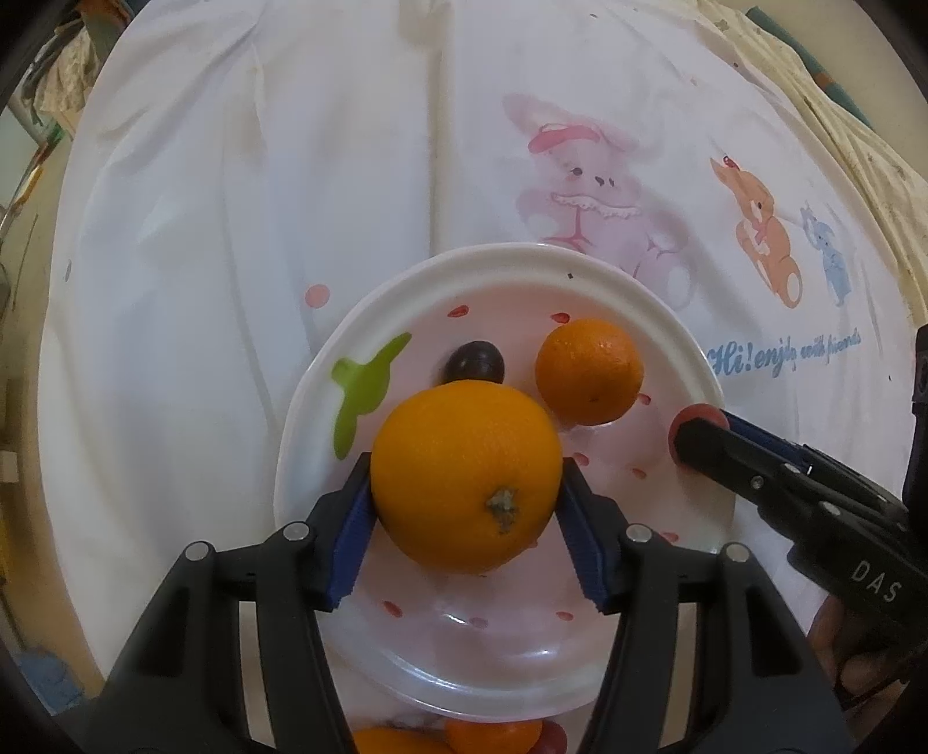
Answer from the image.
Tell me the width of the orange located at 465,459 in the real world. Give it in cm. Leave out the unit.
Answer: 5.3
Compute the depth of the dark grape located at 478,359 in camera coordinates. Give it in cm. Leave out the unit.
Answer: 13.4
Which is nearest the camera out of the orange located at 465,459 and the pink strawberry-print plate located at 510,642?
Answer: orange
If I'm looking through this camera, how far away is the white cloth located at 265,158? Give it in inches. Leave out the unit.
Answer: 5.1
